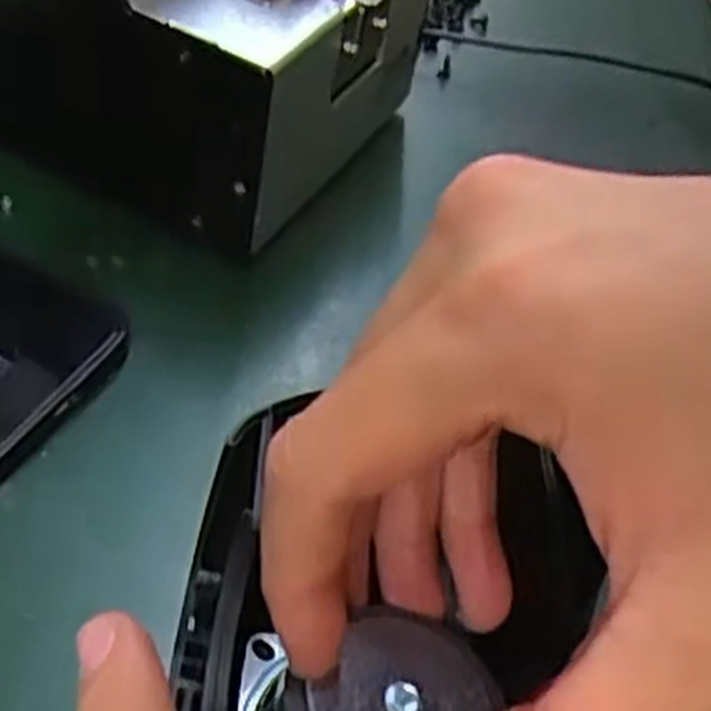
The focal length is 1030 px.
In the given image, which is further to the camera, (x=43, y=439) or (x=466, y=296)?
(x=43, y=439)

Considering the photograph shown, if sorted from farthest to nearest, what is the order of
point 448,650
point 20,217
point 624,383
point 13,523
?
point 20,217, point 13,523, point 448,650, point 624,383

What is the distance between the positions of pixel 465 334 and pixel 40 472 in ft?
0.56

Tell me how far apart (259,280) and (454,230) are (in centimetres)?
18.1

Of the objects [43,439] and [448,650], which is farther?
[43,439]

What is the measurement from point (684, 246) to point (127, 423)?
0.602 feet

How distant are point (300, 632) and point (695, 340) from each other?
82mm

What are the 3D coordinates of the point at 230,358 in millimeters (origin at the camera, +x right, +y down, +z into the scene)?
(-39, 1, 318)

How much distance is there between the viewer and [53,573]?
0.26m

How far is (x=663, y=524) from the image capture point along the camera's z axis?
0.532ft

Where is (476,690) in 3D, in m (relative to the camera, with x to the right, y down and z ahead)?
(0.023, 0.064, 0.204)

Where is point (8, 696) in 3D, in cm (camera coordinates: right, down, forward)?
(-8.2, 8.1, 24.1)

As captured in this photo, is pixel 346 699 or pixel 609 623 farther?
pixel 346 699

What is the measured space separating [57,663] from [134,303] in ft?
0.40

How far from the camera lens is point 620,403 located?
0.15m

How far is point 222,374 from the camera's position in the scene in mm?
314

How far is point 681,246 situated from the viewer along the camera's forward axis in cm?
15.6

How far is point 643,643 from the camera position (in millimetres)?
165

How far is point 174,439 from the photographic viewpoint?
11.61 inches

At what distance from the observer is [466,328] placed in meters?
0.15

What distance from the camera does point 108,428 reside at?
294 mm

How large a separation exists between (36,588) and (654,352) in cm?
17.5

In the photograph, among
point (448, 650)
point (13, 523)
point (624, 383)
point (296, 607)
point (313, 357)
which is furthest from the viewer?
point (313, 357)
